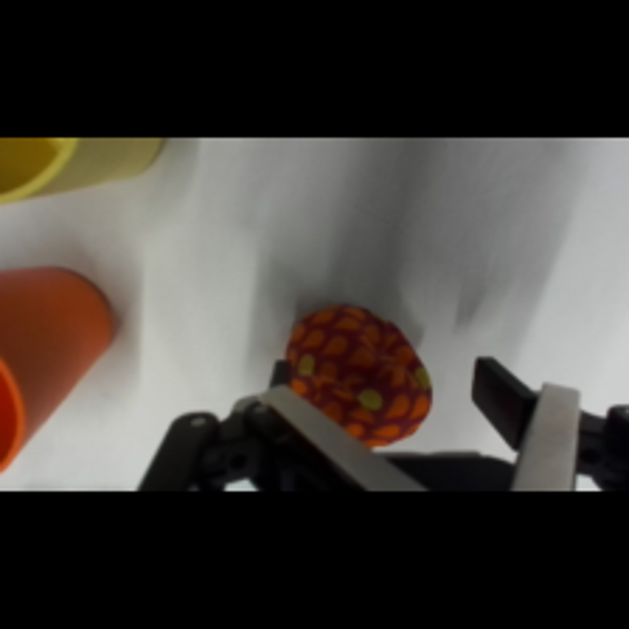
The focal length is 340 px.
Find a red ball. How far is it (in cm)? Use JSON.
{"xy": [358, 372], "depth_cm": 13.9}
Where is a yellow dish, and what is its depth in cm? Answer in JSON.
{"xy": [63, 164], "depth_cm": 9.2}
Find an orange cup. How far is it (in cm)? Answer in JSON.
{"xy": [43, 349], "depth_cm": 12.4}
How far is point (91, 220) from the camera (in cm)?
16.7
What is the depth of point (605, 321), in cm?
19.0
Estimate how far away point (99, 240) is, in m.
0.170
